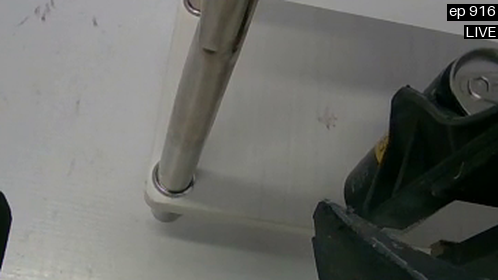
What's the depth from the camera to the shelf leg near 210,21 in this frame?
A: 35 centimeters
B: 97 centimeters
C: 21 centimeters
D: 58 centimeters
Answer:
C
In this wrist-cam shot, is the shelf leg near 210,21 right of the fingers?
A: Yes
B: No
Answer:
A
